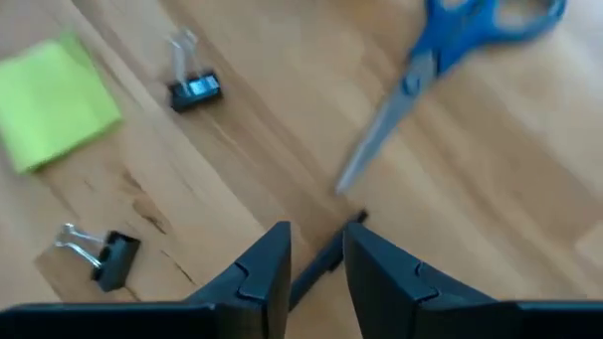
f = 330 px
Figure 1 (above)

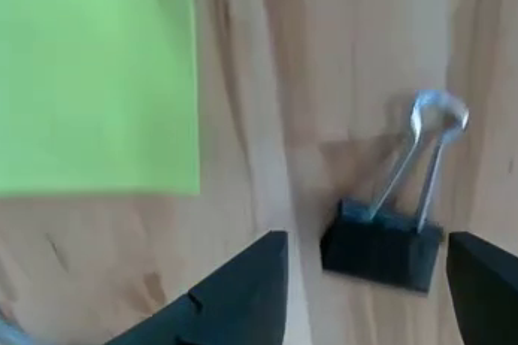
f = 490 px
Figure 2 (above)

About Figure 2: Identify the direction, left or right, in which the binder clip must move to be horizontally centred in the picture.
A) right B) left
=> B
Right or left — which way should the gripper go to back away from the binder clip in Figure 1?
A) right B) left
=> A
